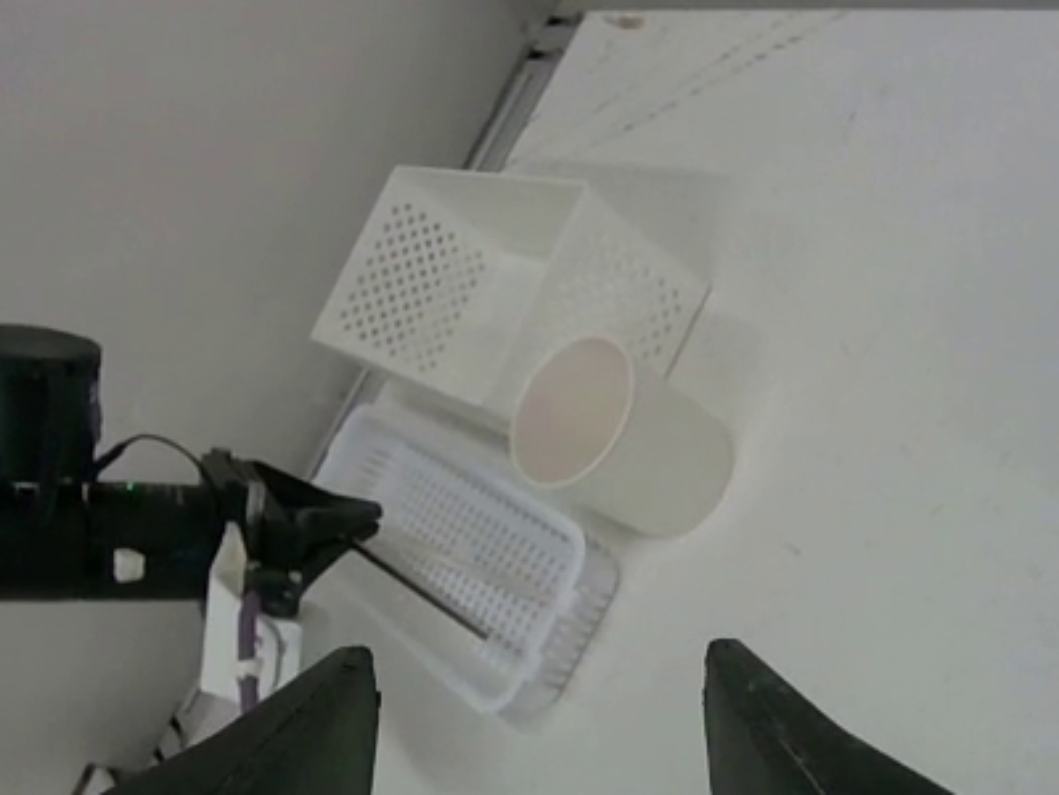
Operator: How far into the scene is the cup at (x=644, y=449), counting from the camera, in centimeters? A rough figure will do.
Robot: 46 centimeters
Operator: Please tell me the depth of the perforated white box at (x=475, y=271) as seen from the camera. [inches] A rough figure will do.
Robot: 27 inches
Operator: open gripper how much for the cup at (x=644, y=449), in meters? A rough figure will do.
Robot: 0.07 meters
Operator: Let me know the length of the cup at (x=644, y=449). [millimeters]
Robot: 107 millimeters
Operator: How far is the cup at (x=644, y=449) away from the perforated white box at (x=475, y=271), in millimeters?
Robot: 286 millimeters
